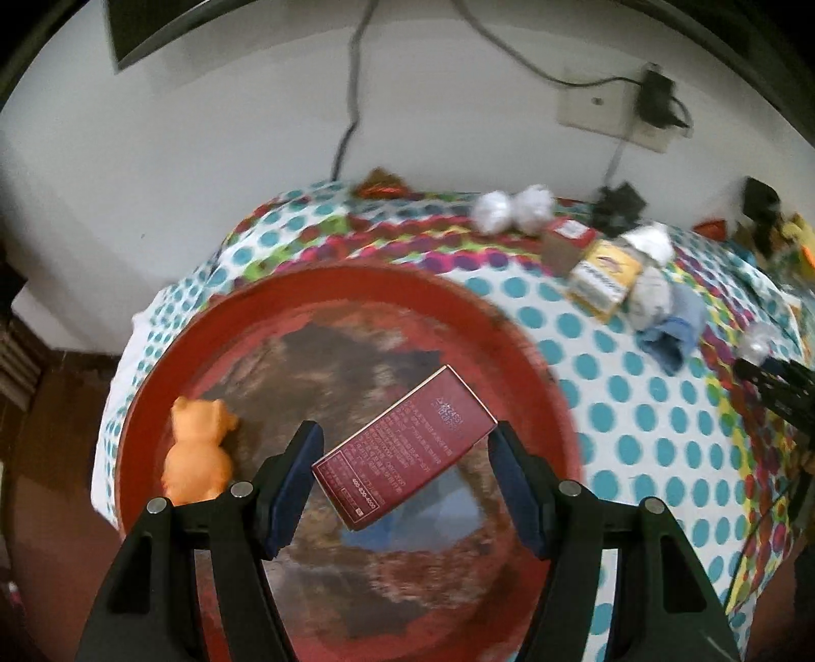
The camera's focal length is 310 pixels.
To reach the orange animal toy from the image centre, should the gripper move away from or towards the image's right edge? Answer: away from
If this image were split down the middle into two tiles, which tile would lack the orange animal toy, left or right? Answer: right
